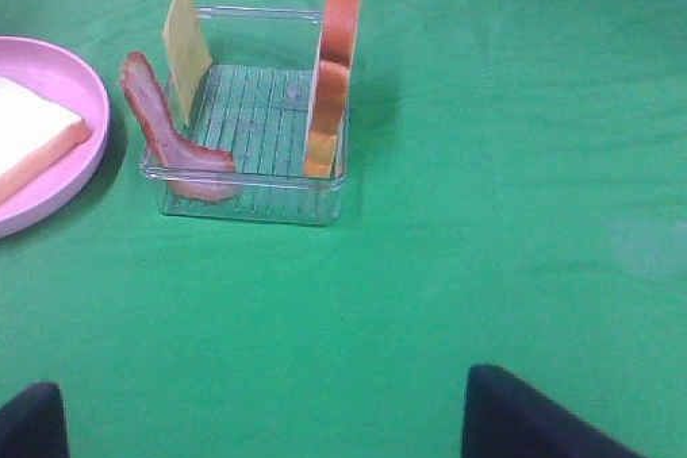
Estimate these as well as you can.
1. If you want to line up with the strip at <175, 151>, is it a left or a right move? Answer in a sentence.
To center on the strip at <175, 151>, the arm must translate left.
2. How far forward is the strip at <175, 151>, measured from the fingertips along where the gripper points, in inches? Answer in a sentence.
The forward offset of the strip at <175, 151> from the gripper's fingertips along the gripper's pointing direction is 13.7 inches.
